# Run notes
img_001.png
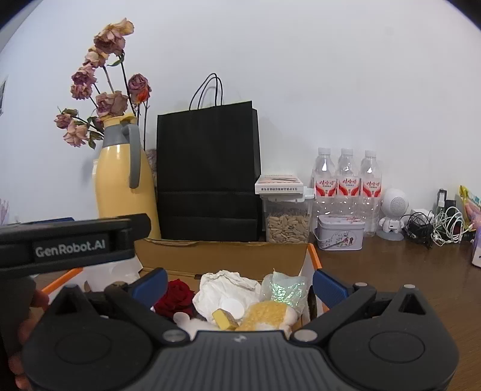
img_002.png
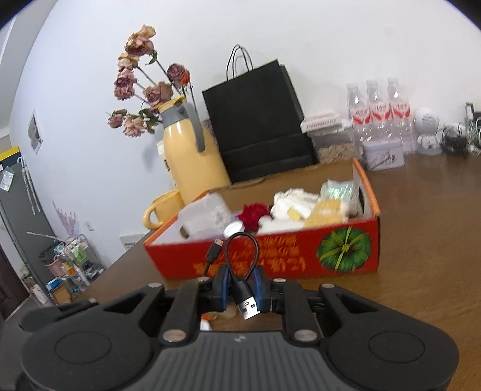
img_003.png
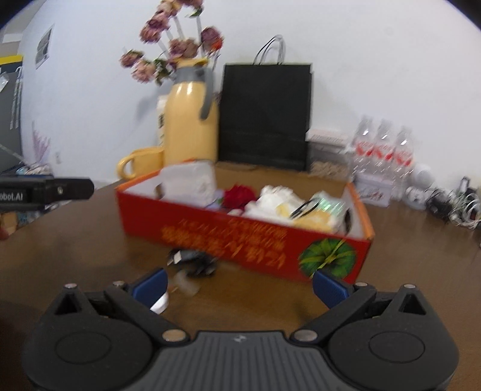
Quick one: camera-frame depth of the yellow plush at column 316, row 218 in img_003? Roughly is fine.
10in
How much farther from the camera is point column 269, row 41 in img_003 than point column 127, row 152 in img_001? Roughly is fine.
5in
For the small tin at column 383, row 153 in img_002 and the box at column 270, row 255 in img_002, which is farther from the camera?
The small tin
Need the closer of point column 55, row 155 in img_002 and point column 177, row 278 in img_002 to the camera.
Point column 177, row 278 in img_002
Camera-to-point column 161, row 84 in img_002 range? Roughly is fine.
20in
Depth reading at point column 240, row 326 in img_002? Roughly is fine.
9in
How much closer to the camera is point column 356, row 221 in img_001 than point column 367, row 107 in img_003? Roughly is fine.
3in
